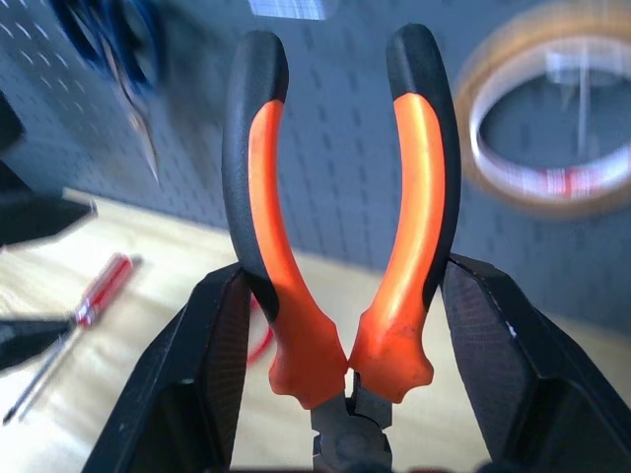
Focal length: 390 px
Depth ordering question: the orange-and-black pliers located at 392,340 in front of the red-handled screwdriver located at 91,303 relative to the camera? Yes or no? Yes.
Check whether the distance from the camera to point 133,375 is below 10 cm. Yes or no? Yes.
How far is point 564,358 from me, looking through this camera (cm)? 6.4 cm.
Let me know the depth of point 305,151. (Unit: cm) 28.7 cm.
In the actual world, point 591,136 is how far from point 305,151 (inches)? 6.8 in.
